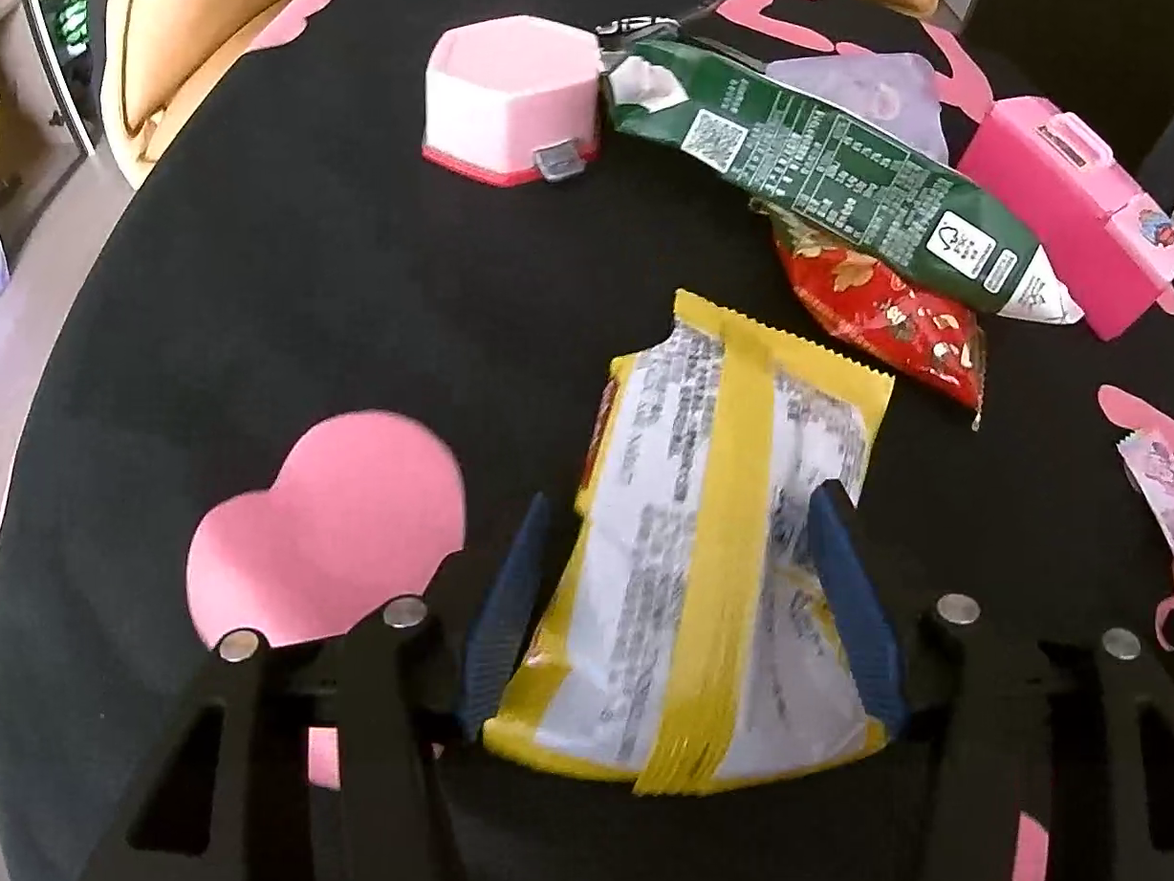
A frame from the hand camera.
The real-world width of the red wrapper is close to 2.3 centimetres.
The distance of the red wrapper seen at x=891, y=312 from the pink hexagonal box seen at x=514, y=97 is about 12.7 centimetres.
